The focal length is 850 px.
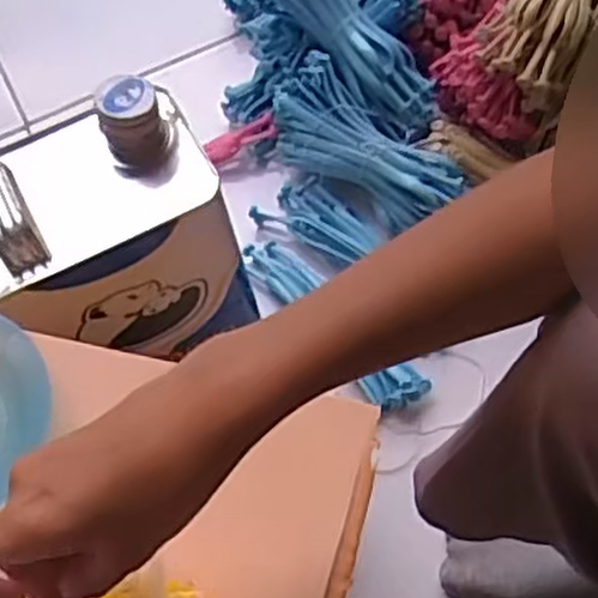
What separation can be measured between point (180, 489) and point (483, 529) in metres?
0.262

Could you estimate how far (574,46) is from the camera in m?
0.688

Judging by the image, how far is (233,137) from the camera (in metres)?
0.800

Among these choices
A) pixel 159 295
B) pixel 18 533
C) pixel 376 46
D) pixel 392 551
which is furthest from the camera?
pixel 376 46

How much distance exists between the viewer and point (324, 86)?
74.1cm

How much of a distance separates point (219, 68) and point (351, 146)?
230 millimetres

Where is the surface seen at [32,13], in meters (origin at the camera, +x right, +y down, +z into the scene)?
(-0.402, -0.433, 1.345)

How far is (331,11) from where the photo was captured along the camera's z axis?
0.764m

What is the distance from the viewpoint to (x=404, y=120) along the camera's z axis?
2.506 ft

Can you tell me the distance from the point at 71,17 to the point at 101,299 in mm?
947

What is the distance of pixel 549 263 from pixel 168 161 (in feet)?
0.996

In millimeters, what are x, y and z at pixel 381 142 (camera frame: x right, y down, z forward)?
(73, -136, 740)

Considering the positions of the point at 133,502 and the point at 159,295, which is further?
the point at 159,295

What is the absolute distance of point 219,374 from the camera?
1.021ft

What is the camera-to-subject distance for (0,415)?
0.467 metres

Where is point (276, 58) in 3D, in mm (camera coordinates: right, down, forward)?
(-19, -221, 796)

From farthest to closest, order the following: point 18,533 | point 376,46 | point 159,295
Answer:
point 376,46 > point 159,295 > point 18,533

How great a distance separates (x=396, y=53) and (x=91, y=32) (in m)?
0.791

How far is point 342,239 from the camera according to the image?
0.760m

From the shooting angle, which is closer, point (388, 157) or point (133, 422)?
point (133, 422)

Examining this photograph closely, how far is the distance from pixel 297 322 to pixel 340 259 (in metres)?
0.436

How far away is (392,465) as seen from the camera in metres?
0.677

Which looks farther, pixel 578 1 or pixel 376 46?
pixel 376 46
